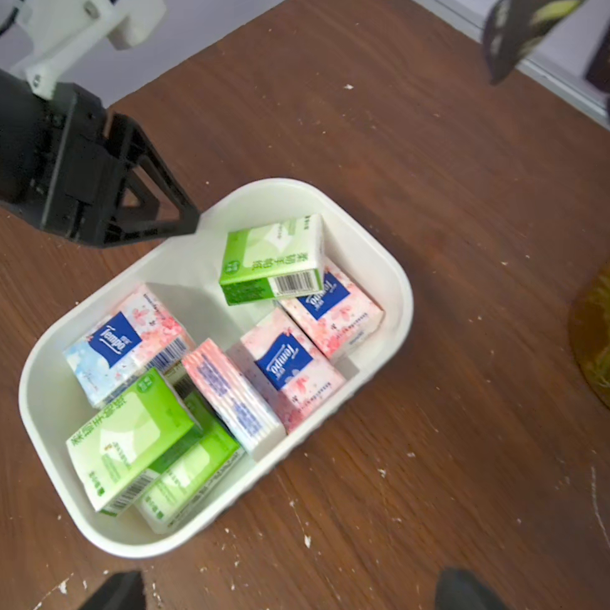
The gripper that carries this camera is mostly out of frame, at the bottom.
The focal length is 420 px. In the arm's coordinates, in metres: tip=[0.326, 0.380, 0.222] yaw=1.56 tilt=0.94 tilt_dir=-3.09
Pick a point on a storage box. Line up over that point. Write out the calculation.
Storage box: at (135, 547)
Spot straight below the gripper: (304, 594)
Gap right in the image ≈ -0.091 m
Gap up in the image ≈ 0.020 m
Image right, in the arm's axes = (cos(yaw), sin(yaw)) = (cos(1.56), sin(1.56)) = (0.011, 1.000)
Image up, in the arm's axes = (-sin(yaw), cos(yaw)) = (-1.000, 0.011)
Move = gap right × image right + gap up × image up = -0.091 × (0.011, 1.000) + 0.020 × (-1.000, 0.011) = (-0.021, -0.091) m
New position = tip + move = (0.326, 0.380) + (-0.021, -0.091) = (0.305, 0.289) m
Length of the move = √((-0.021)² + (-0.091)²) = 0.093 m
Lined up already (within 0.02 m)? 0.093 ≥ 0.02, so no
